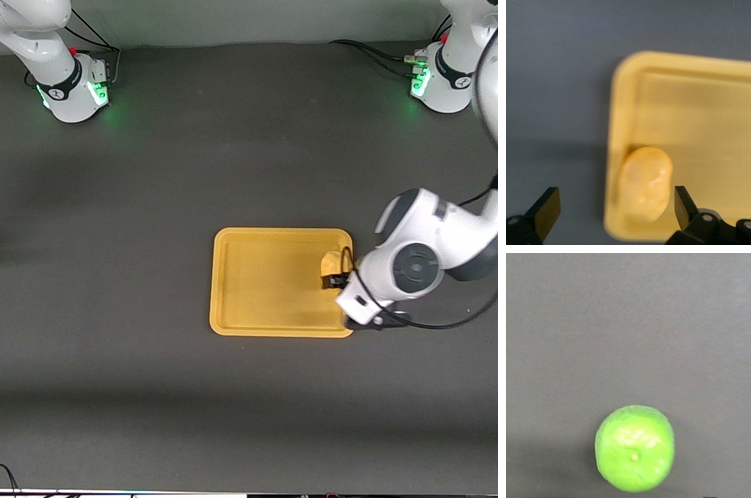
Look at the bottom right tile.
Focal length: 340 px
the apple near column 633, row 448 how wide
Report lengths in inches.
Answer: 2.6 inches
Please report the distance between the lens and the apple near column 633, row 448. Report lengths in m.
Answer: 0.264 metres
